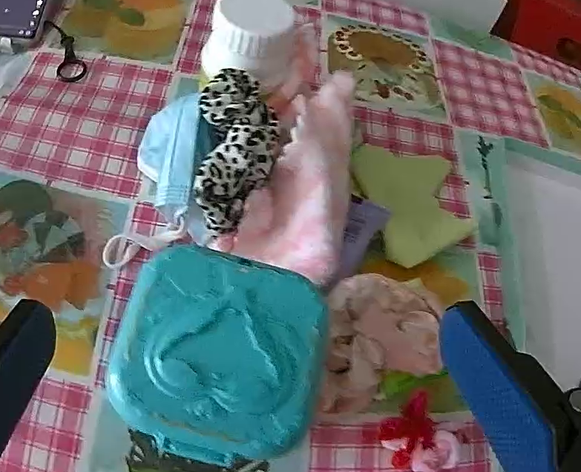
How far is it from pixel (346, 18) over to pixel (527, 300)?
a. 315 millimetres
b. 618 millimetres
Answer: a.
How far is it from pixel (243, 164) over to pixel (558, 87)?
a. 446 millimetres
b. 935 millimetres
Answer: a.
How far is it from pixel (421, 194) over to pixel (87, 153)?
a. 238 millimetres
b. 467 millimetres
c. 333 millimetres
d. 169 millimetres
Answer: a.
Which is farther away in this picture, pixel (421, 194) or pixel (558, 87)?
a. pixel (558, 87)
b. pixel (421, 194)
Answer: a.
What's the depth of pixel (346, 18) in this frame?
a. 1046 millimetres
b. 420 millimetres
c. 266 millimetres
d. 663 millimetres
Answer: b.
